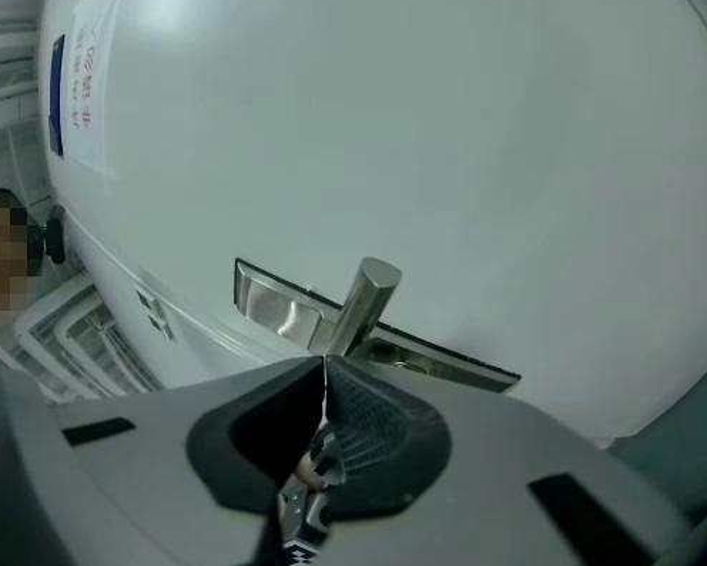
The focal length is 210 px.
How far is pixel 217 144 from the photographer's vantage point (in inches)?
6.20

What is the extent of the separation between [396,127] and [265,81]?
0.115 meters

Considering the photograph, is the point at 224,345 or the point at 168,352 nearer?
the point at 224,345

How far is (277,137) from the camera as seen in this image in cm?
14.8

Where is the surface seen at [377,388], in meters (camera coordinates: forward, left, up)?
(0.078, -0.009, -0.039)

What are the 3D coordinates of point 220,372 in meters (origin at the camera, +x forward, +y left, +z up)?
(0.560, 0.388, -0.283)

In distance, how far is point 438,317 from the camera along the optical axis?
0.718 ft

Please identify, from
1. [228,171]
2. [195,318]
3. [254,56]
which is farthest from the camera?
[195,318]

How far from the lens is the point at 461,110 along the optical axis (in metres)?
0.117

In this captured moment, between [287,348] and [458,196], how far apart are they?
27.8 cm

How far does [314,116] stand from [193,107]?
0.452ft

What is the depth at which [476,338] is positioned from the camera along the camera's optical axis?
0.737ft

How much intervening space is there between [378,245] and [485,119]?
0.130 m

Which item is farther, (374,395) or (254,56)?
(254,56)

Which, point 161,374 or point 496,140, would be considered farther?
point 161,374

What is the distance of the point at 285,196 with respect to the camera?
17.7 centimetres

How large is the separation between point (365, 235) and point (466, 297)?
0.369 feet

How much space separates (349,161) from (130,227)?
1.347 feet

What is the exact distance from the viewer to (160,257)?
27.4 cm

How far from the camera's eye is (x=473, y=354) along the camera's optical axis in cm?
23.8

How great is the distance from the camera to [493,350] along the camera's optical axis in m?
0.230

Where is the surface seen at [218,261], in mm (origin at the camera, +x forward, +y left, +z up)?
(242, 171, 24)

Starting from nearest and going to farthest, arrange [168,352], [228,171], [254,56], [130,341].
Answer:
[254,56] → [228,171] → [168,352] → [130,341]
